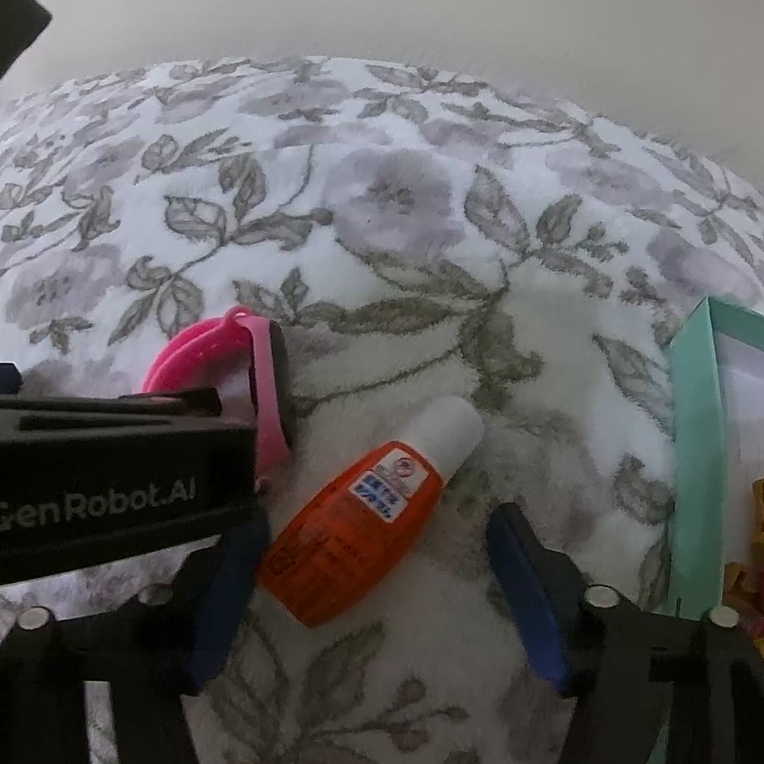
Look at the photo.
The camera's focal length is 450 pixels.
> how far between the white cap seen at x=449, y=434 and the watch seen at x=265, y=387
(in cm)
5.2 centimetres
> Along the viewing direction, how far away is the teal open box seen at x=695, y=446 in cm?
11.3 centimetres
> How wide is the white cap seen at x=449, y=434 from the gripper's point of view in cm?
1.8 centimetres
